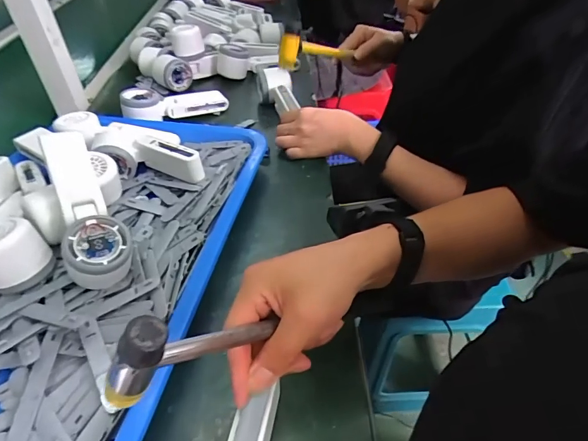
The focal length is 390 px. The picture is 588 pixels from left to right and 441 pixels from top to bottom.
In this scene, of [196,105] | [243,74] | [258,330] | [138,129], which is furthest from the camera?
[243,74]

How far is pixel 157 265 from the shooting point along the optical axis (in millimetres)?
399

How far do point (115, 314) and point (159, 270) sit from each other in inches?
2.30

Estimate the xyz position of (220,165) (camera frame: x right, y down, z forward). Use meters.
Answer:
(-0.101, -0.075, 0.539)

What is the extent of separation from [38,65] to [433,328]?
32.93 inches

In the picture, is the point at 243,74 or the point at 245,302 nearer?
the point at 245,302

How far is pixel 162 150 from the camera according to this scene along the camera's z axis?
49.9 centimetres

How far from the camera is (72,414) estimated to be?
0.307 meters

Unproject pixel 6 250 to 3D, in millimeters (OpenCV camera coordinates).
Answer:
(-260, 27, 357)

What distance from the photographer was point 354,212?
36.4 centimetres

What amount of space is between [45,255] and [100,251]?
0.231 ft

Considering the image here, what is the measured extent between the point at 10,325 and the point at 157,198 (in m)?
0.199

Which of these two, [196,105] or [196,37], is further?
[196,37]

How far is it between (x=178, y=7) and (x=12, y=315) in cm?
89.7

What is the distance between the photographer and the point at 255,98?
766 mm

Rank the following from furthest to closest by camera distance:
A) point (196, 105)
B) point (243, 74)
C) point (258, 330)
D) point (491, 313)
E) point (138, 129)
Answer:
point (243, 74), point (491, 313), point (196, 105), point (138, 129), point (258, 330)

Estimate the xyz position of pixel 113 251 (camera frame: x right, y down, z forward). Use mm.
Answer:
(-168, 28, 367)

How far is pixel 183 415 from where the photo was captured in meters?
0.316

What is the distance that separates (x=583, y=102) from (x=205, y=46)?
2.179 feet

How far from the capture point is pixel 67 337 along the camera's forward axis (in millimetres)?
349

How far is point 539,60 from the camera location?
0.406 metres

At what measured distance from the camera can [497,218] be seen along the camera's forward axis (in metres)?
0.373
